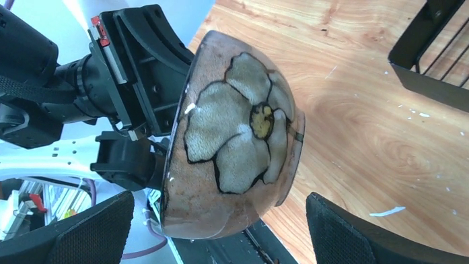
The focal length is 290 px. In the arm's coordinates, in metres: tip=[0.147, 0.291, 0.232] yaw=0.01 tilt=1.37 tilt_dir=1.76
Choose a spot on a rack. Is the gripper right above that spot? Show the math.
Rack: pixel (454, 57)
Going straight down, the gripper lands at: (219, 197)
Offset right in the picture ≈ 0.123 m
Offset up in the picture ≈ 0.172 m
Picture right, in the arm's axes = (cos(yaw), sin(yaw)) = (cos(0.01), sin(0.01)) = (1.000, 0.010)
Picture up, in the arm's axes = (-sin(yaw), cos(yaw)) = (-0.010, 1.000)
Move = offset right * picture right + offset up * picture up = 0.123 * (1.000, 0.010) + 0.172 * (-0.010, 1.000) = (0.121, 0.173) m
Target = tip + move = (0.147, 0.291) + (0.121, 0.173) = (0.268, 0.464) m
Distance to move = sqrt(0.121^2 + 0.173^2) = 0.211 m
Lined up (within 0.02 m)? 0.211 >= 0.02, so no
